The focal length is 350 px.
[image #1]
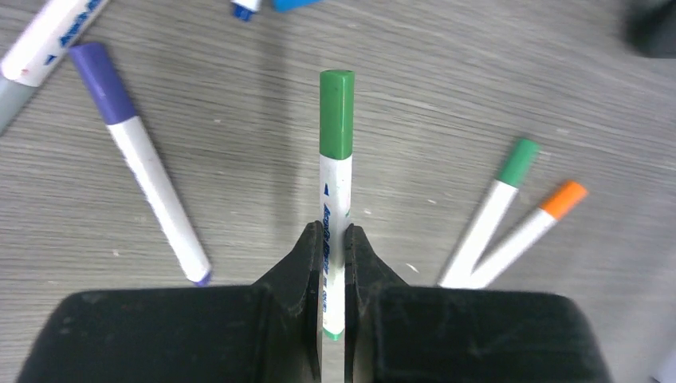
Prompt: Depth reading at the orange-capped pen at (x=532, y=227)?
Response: about 25.0 cm

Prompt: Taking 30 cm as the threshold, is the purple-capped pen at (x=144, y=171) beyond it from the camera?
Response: no

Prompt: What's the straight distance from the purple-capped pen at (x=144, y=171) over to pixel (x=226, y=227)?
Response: about 5.1 cm

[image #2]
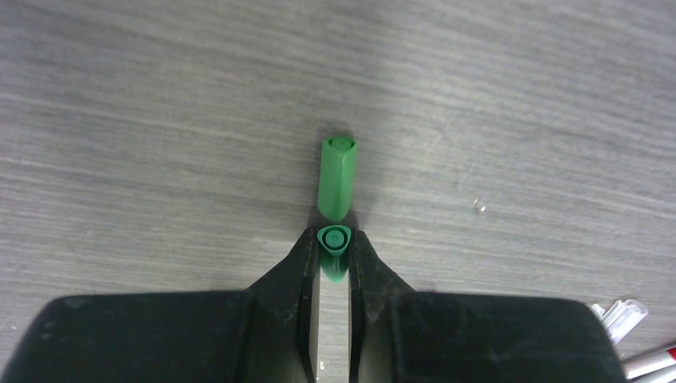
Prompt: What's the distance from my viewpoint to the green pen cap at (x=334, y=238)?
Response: about 13.2 cm

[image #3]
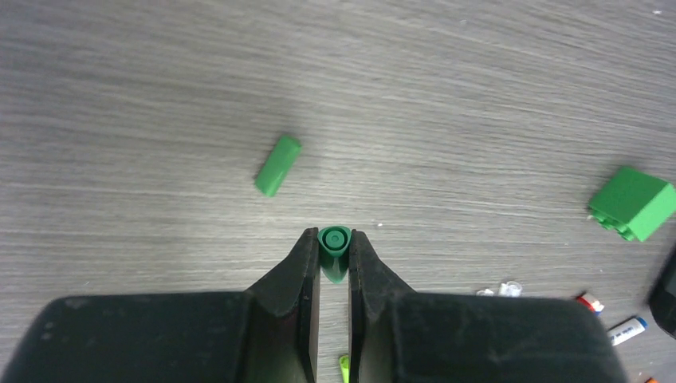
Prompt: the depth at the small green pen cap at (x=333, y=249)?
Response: about 12.0 cm

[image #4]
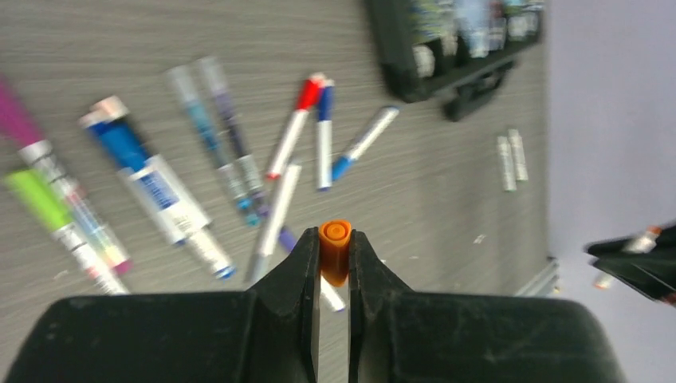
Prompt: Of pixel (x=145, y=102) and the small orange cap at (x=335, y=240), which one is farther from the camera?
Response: pixel (x=145, y=102)

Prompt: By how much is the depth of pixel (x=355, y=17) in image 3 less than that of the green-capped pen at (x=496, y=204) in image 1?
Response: 6.9 cm

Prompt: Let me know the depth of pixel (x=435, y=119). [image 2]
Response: about 12.3 cm

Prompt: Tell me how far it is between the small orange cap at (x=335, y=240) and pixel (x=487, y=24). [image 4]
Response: about 42.2 cm

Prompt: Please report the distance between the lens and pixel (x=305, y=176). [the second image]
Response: about 13.2 cm

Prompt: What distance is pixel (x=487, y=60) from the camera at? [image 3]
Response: about 18.8 cm

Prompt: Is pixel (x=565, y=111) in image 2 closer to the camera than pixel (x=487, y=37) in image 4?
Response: yes

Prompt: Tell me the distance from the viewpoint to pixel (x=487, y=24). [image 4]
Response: about 42.4 cm

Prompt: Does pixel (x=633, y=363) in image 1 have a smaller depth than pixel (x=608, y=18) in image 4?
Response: yes

